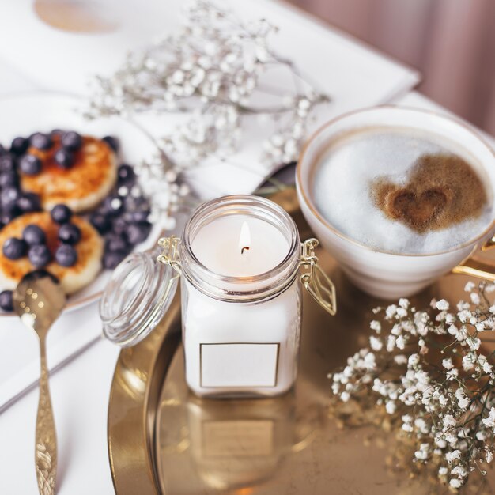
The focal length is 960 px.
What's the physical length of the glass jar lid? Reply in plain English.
around 6.4cm

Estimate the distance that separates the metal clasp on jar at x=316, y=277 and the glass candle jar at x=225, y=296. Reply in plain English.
Just about 7.6cm.

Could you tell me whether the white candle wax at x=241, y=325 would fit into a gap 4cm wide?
No

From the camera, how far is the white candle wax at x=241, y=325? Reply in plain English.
Looks like 54.8cm.

